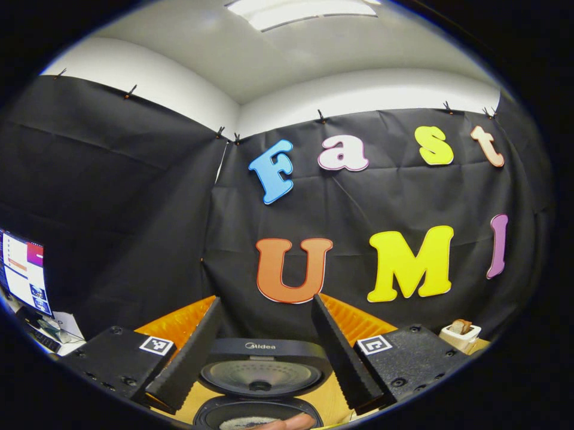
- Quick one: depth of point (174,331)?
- Depth: 0.073 meters.
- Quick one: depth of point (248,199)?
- Depth: 0.886 meters.
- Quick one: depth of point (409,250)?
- Depth: 0.548 meters.
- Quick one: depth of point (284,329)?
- Depth: 0.604 meters.
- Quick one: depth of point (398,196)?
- Depth: 0.613 meters.
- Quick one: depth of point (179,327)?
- Depth: 0.079 meters.
